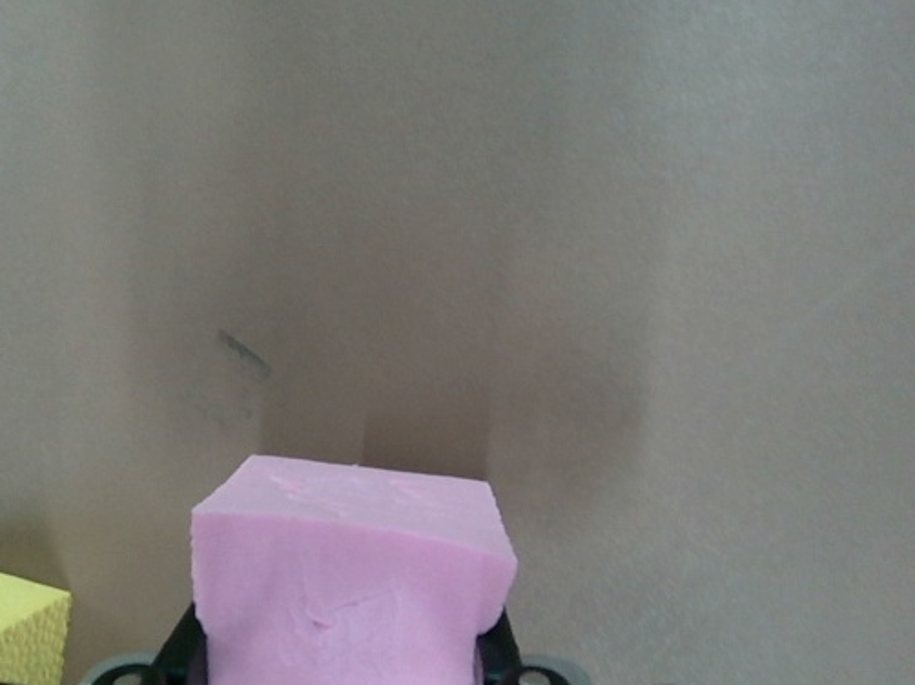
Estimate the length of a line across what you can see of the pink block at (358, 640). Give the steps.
Actual size ~ 5.0 cm
Opposite edges: (206, 631), (473, 647)
Size in the image = sqrt((473 - 206)**2 + (647 - 631)**2) = 267 px
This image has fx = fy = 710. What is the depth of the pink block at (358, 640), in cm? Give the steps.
Distance = focal length * actual size / size in the image = 710 * 5.0 / 267 = 13.3 cm
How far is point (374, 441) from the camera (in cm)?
20.1
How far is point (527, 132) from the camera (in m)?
0.189
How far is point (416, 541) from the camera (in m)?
0.129
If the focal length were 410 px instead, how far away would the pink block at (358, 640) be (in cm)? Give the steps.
Distance = focal length * actual size / size in the image = 410 * 5.0 / 267 = 7.7 cm
